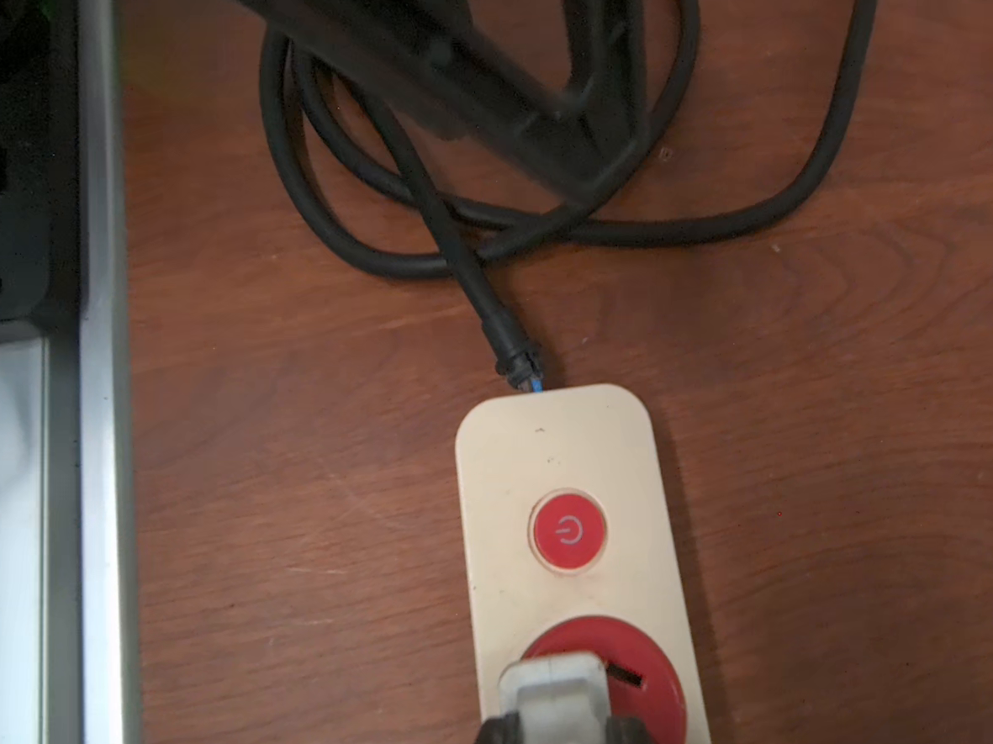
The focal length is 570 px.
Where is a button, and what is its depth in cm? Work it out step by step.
Location: (568, 522)
Edges: (531, 531), (605, 531)
Size in the image = 605 - 531 = 74 px
Actual size ≈ 1.6 cm
Depth = focal length · actual size / size in the image = 570 · 1.6 / 74 = 12.3 cm
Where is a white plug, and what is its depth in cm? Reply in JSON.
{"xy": [551, 711], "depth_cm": 9.0}
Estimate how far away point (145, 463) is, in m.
0.148
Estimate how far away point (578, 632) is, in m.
0.115
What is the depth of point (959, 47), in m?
0.194
